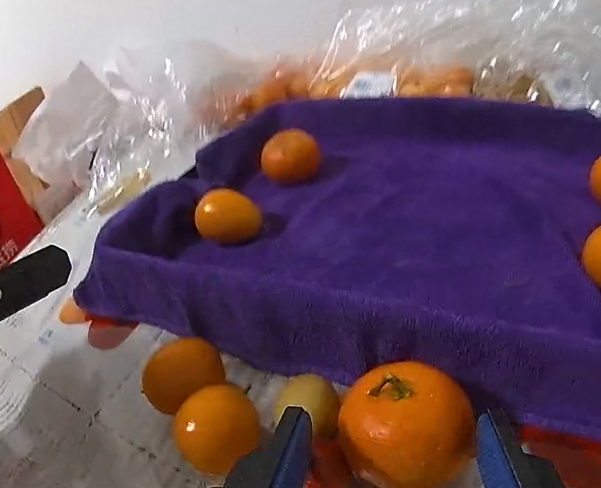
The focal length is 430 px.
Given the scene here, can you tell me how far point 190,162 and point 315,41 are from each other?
0.226 metres

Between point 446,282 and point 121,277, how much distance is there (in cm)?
17.2

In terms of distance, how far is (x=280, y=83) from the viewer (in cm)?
45.0

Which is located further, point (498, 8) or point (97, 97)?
point (97, 97)

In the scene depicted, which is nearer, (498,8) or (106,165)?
(498,8)

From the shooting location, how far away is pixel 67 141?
1.916 ft

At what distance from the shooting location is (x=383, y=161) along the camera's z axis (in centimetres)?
29.2

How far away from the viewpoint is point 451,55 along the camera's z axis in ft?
1.164

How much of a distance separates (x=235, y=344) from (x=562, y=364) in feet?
0.435

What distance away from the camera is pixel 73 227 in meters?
0.389

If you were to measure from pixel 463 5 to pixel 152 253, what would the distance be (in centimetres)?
34.1

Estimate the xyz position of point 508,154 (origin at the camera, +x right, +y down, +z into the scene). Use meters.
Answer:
(0.135, -0.064, 0.258)

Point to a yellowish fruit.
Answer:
[312, 400]

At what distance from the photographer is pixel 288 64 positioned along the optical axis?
1.525ft

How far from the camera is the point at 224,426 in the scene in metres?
0.136

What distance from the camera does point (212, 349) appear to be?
17.0cm

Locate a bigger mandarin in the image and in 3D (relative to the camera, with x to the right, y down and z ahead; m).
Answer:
(405,428), at (0.026, 0.047, 0.099)

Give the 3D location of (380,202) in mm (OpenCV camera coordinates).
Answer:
(47, -25, 251)

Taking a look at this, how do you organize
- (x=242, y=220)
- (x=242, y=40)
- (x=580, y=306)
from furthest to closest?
1. (x=242, y=40)
2. (x=242, y=220)
3. (x=580, y=306)

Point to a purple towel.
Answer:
(440, 268)
